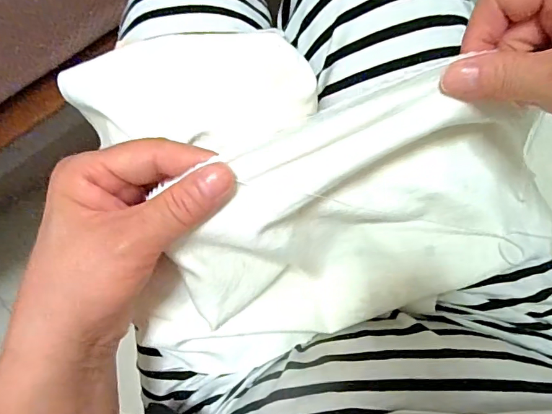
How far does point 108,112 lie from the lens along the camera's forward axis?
0.274 m

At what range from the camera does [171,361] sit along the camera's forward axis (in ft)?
0.951

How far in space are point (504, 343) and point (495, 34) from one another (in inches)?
7.32

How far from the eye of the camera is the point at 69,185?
0.203 meters

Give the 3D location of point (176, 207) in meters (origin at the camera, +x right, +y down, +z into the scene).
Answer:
(-0.046, 0.001, 0.201)

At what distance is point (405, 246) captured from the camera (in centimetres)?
26.9

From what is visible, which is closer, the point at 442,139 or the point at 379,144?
the point at 379,144

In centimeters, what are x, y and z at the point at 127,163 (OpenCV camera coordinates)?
(-6.9, -2.0, 20.8)

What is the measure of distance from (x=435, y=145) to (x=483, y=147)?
1.30 inches

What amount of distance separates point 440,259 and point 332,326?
8.2cm

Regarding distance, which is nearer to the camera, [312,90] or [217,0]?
[312,90]

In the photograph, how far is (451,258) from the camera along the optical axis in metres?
0.268

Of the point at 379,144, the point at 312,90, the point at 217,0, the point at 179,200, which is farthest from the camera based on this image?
the point at 217,0

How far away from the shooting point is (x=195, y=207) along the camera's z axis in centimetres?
20.4

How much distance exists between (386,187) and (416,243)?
0.042 m

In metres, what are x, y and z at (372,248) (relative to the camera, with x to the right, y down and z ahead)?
(0.063, 0.027, 0.278)

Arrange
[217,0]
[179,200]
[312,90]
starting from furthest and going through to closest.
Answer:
[217,0]
[312,90]
[179,200]

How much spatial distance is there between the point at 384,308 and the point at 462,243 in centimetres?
6.3

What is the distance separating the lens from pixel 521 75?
19.5 cm

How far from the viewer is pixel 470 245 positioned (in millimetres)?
266

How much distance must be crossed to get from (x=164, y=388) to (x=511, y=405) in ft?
0.721

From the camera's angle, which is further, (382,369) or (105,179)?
(382,369)

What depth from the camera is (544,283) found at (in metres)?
0.286
